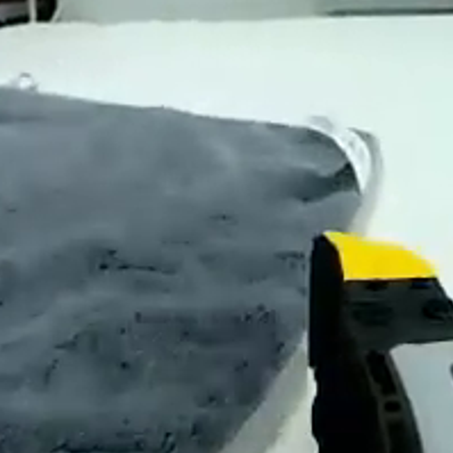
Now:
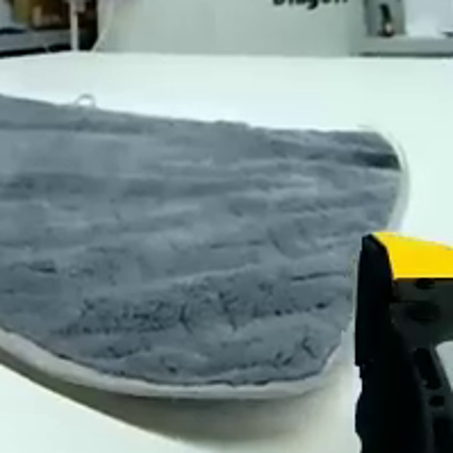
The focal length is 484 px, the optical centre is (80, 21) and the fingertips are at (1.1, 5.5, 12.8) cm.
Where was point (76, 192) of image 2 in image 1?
[19, 189]
